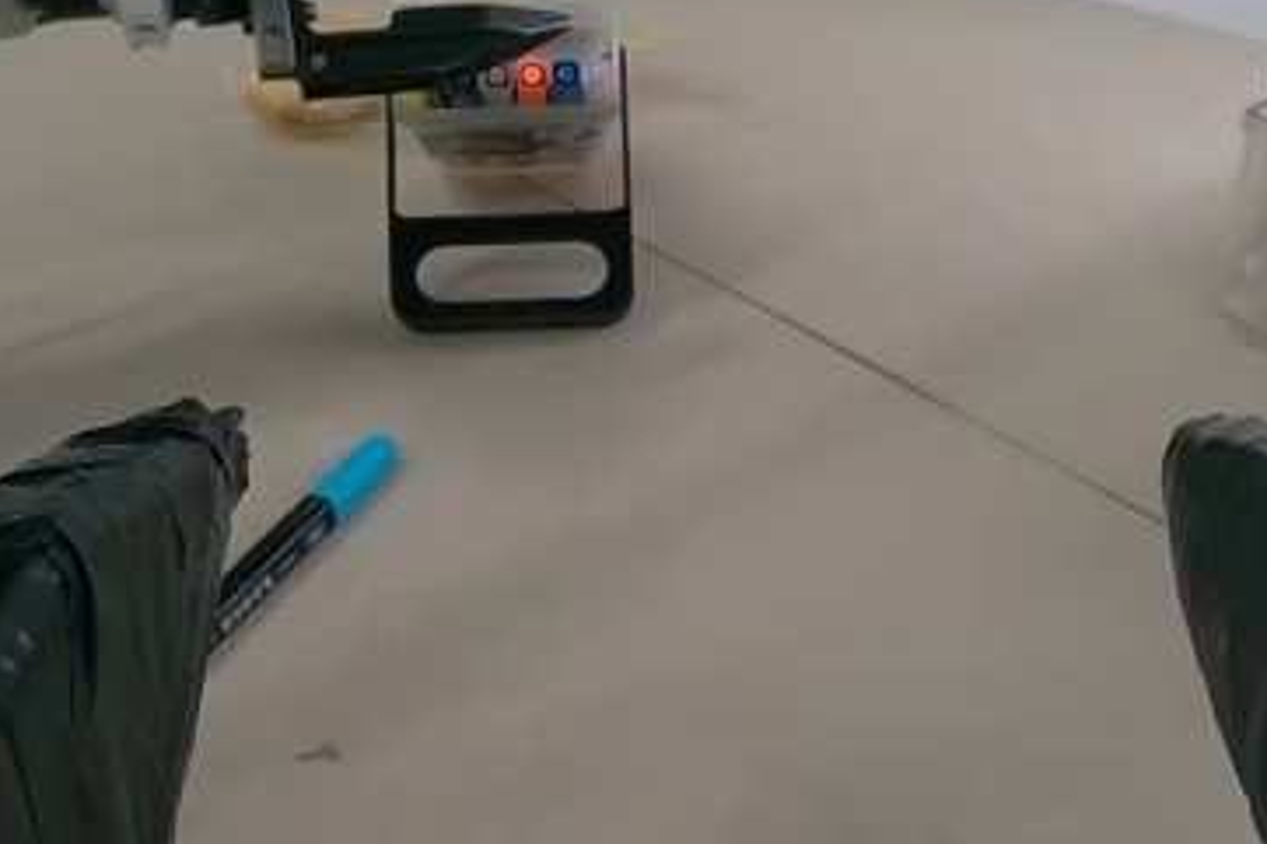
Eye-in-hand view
For a two-finger grasp, how wide is the pen holder in centimeters?
~8cm
